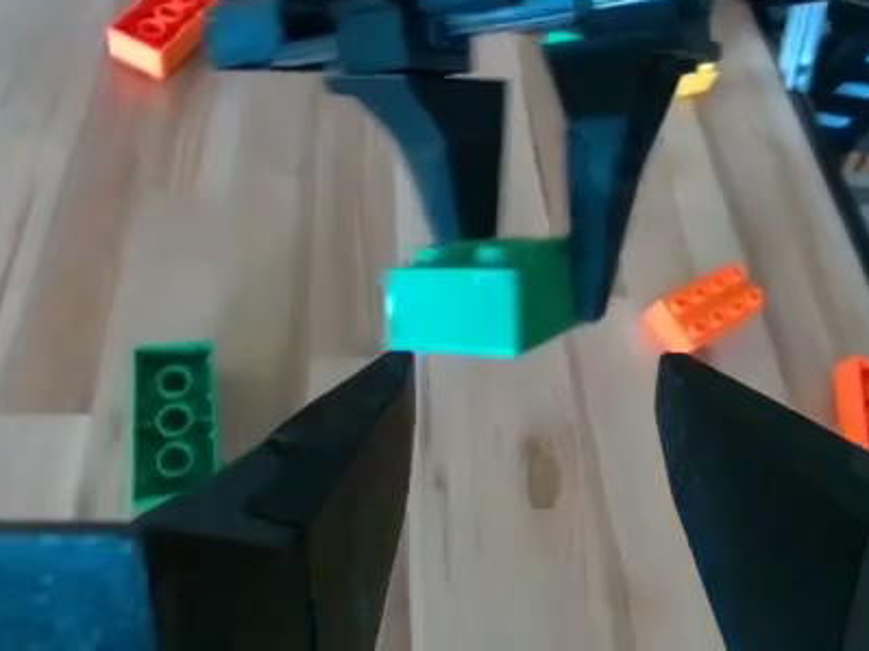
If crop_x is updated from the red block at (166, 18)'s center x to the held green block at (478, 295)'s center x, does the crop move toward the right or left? right
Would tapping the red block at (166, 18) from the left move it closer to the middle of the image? yes
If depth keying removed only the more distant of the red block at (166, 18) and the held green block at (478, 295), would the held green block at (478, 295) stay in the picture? yes
